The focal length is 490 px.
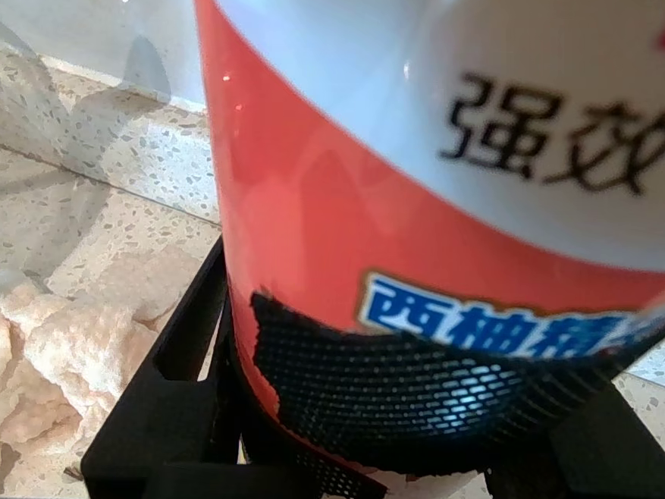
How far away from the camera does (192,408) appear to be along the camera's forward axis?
0.256 feet

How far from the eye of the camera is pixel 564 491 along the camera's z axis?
2.82 inches

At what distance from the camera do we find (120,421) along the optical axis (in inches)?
2.95

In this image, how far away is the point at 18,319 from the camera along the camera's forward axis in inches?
6.17

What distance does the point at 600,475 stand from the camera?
2.87 inches

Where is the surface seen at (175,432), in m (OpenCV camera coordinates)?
(-0.024, 0.028, 0.074)

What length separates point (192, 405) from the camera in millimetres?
78

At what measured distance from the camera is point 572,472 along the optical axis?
2.86 inches

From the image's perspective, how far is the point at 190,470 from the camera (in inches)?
2.67

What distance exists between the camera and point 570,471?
73 mm
